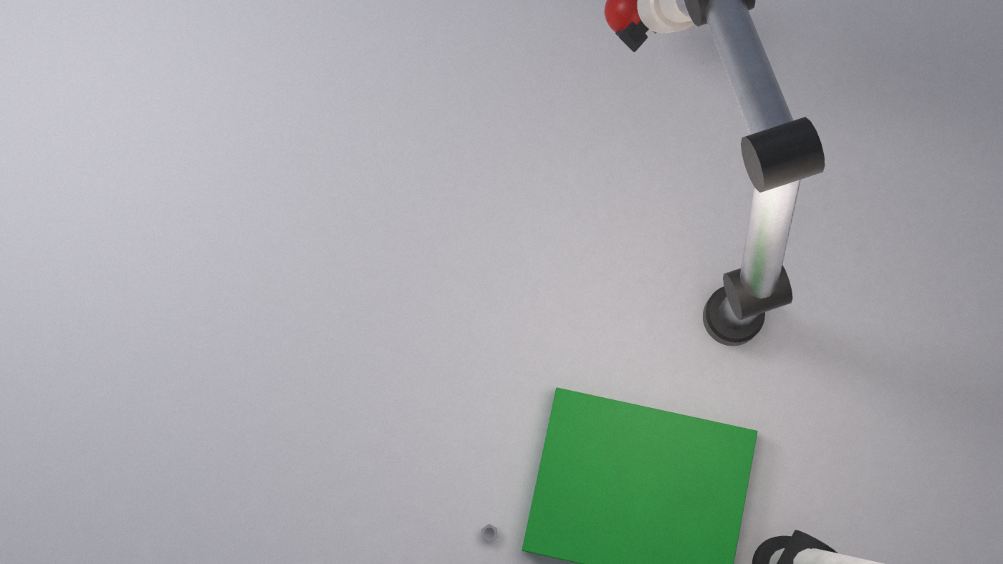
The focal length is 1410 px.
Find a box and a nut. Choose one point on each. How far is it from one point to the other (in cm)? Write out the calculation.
Box: pixel (637, 485), depth ≈ 170.8 cm
Nut: pixel (489, 539), depth ≈ 170.8 cm
Difference across the image ≈ 19.1 cm
Depth difference = 170.8 - 170.8 = 0.0 cm
Total distance = √(difference across the image² + depth difference²) = √(19.1² + 0.0²) = 19.1 cm
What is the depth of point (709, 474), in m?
1.71
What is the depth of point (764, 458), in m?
1.74
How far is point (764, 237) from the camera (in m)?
1.44
